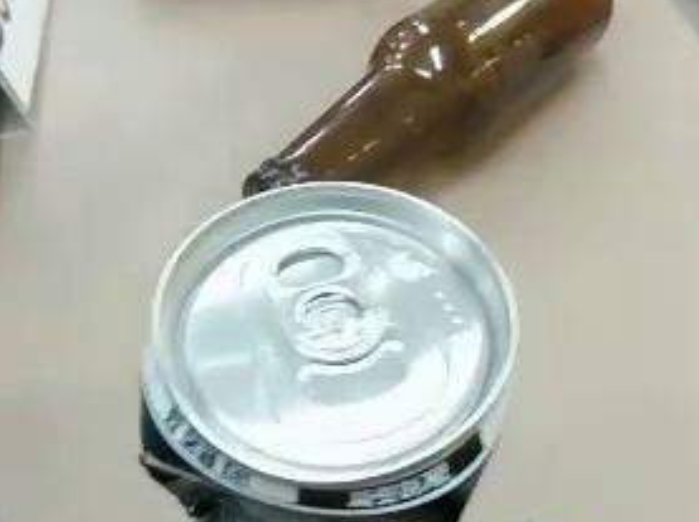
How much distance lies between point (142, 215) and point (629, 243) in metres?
0.177

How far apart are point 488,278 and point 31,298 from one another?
0.684 ft

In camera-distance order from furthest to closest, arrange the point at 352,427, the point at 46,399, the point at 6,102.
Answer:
the point at 6,102, the point at 46,399, the point at 352,427

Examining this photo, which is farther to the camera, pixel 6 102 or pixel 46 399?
pixel 6 102

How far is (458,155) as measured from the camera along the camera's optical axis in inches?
13.90

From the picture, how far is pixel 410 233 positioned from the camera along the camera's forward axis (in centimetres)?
14.1

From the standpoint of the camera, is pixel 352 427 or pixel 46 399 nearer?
pixel 352 427

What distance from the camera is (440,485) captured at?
122mm

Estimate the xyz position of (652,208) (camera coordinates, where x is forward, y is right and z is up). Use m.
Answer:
(0.340, 0.116, 0.021)

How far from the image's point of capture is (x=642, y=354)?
291mm

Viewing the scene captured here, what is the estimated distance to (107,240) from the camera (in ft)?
1.044

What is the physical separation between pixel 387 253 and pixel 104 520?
150mm

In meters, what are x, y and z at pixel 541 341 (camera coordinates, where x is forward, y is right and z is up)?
(0.293, 0.063, -0.026)

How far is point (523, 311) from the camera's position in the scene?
302mm

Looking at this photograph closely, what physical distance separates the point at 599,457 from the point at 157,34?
272 mm

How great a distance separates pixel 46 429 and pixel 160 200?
0.103 meters

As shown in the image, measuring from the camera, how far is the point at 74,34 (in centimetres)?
41.0

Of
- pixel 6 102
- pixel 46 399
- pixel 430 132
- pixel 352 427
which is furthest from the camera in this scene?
pixel 6 102

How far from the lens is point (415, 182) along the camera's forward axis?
34.2 cm

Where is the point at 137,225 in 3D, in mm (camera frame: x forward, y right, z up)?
(324, -76, 13)

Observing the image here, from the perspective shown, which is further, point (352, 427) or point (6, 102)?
point (6, 102)

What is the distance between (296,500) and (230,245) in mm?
42

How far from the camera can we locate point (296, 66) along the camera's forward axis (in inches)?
15.42
